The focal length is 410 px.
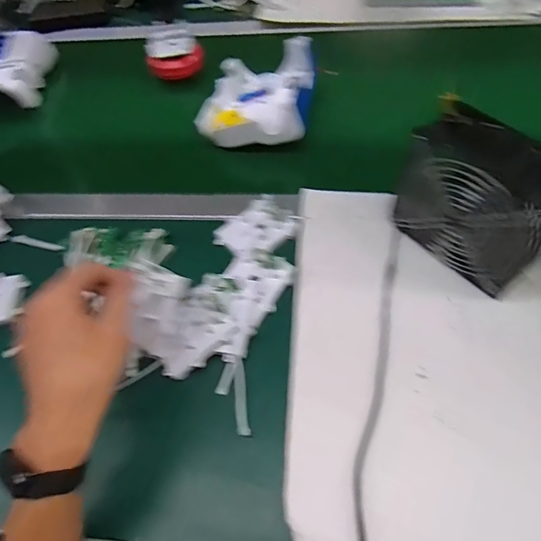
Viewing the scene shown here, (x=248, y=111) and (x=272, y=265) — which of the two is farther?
(x=248, y=111)

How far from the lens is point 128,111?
884mm

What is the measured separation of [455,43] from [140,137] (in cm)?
65.3

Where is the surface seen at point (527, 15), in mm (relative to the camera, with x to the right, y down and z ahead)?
(426, -423, 686)

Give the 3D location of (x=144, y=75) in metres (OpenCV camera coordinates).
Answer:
(-0.264, -0.408, 0.864)

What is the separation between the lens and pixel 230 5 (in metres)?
0.803

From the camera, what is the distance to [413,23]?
2.214 ft

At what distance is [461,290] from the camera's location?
447 millimetres

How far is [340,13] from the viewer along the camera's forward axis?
2.580 feet

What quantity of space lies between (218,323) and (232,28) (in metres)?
0.585

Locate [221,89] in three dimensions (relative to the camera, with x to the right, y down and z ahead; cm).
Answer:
(-7.5, -27.4, 62.6)

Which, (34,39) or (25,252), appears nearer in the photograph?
(25,252)

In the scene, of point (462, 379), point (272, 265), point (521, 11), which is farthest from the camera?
point (521, 11)

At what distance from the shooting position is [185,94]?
36.57 inches

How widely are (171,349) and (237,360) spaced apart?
0.212ft

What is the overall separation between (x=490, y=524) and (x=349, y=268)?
0.864 feet

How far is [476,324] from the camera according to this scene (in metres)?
0.424

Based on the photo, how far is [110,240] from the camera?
51.6 cm

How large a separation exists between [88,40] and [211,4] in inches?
9.52

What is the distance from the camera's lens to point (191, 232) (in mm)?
505

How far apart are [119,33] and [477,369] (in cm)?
83.6

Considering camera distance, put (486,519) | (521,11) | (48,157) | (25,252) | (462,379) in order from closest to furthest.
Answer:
(486,519) → (462,379) → (25,252) → (521,11) → (48,157)

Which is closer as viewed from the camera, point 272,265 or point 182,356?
point 182,356
